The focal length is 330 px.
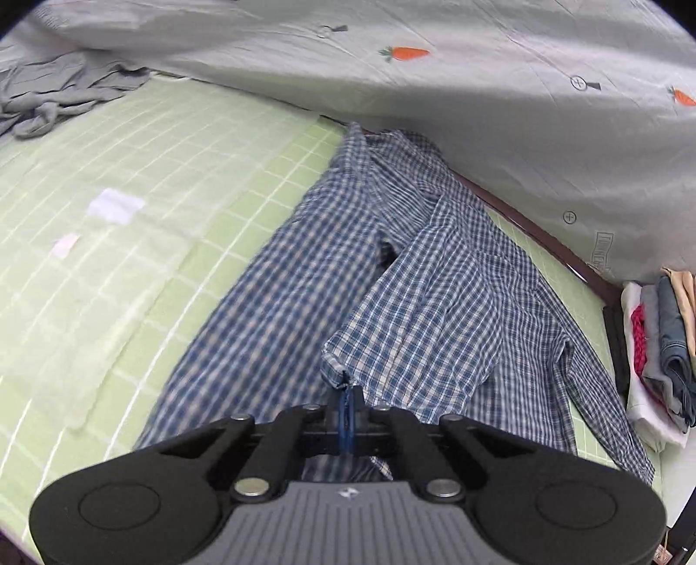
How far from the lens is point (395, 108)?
44.5cm

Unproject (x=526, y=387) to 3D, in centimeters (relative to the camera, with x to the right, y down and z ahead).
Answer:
(21.0, 8.4, 33.4)

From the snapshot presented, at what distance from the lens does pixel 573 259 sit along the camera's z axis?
576 millimetres

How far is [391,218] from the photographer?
331 millimetres

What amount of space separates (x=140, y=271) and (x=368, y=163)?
29.4 cm

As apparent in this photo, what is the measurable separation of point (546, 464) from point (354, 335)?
17.6 cm

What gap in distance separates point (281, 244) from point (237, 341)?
9.6 centimetres

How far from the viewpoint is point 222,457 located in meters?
0.07

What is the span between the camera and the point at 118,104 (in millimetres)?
331

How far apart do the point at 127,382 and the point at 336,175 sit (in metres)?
0.30

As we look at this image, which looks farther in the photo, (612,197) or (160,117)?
(612,197)

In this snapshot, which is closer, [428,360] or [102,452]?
[102,452]

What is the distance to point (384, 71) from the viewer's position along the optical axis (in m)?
0.39

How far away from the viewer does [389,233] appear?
12.04 inches

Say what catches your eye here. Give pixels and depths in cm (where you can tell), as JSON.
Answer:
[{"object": "crumpled grey garment", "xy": [57, 95]}, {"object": "green grid mat", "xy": [152, 217], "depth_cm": 25.8}, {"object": "blue-and-white checked shirt", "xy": [435, 304], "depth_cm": 29.0}]

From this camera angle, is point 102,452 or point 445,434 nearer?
point 445,434

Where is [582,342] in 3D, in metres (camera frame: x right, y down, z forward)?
(0.399, 0.045, 0.445)

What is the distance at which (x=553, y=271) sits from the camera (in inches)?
21.58
